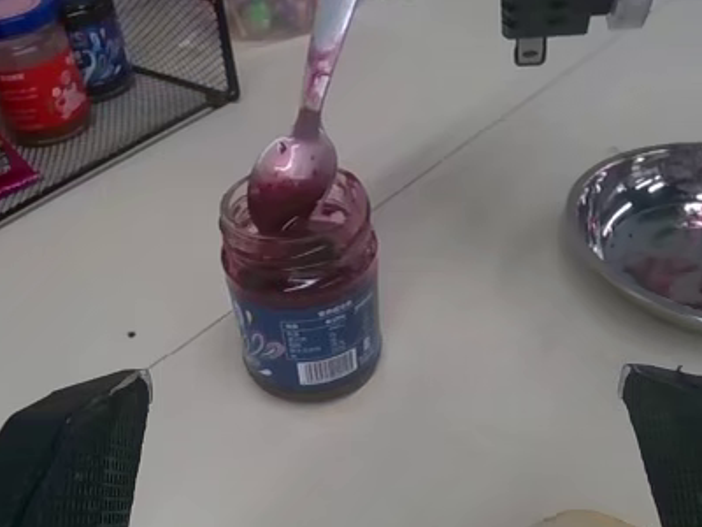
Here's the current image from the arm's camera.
camera distance difference pixel (106, 101) vs pixel (469, 466) (m):
0.267
pixel (74, 425) or pixel (502, 285) nearer camera:
pixel (74, 425)
depth to pixel (348, 185) (m):
0.254
camera range to the spoon @ (308, 125) (m):
0.238
pixel (258, 181) depth (from camera) (m):
0.234
